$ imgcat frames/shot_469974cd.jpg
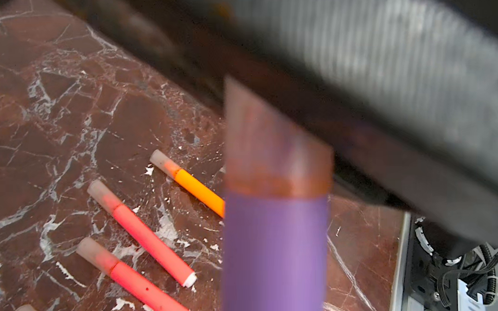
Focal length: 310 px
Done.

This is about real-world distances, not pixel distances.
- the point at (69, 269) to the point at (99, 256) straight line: 1.0 in
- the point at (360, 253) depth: 15.0 in
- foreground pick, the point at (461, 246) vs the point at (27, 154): the point at (27, 154)
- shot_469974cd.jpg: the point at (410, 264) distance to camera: 15.2 in
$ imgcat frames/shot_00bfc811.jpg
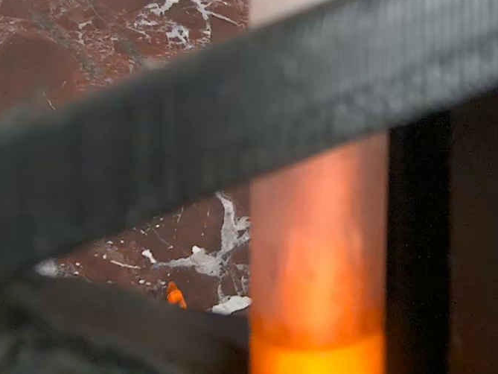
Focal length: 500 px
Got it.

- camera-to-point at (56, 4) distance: 17.7 in
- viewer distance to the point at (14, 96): 14.7 in
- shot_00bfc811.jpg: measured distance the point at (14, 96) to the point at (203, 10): 8.3 in
